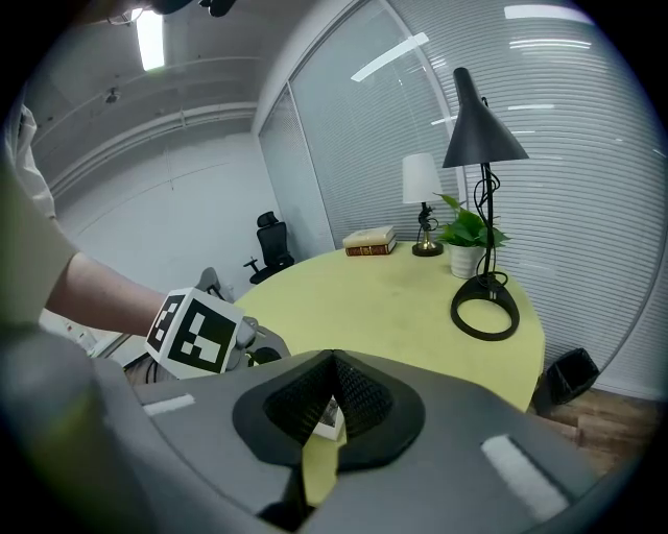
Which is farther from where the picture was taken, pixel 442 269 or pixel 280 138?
pixel 280 138

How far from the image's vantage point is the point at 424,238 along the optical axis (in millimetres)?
583

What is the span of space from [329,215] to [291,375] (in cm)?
144.9

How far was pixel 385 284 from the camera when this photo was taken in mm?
461

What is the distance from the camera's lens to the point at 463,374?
0.165 metres

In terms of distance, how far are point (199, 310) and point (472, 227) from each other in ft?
1.684

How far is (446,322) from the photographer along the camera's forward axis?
26.4 cm

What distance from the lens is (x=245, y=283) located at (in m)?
2.223

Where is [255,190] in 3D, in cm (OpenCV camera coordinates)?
(-117.4, -117.1, 205.5)

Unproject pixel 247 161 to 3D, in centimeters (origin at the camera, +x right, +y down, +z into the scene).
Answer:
(-129.2, -161.8, 191.3)

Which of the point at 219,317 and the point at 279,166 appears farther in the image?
the point at 279,166

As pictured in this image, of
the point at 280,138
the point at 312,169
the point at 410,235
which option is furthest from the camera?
the point at 280,138

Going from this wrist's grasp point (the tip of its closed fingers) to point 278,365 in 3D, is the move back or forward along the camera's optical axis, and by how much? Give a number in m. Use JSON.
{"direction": "back", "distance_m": 0.020}

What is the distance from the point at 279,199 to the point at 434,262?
2215mm

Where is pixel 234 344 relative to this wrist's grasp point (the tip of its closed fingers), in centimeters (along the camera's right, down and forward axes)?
(-9.0, 2.0, 2.3)

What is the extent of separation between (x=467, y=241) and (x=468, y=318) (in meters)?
0.192

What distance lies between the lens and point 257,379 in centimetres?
6.8

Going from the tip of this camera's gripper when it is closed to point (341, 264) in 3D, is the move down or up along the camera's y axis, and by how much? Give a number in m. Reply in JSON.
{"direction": "up", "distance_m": 0.075}

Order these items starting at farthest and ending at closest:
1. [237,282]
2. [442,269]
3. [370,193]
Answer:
[237,282]
[370,193]
[442,269]

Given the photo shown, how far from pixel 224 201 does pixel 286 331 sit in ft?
7.759

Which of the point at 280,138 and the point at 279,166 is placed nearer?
the point at 280,138

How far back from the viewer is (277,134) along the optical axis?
4.800 ft

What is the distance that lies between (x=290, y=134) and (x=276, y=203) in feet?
3.627

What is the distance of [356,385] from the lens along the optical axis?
0.079 meters

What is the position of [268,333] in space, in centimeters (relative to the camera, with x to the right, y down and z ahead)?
(-8.9, 8.7, 19.6)

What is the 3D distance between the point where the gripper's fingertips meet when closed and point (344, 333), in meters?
0.232

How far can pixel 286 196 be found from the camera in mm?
1898
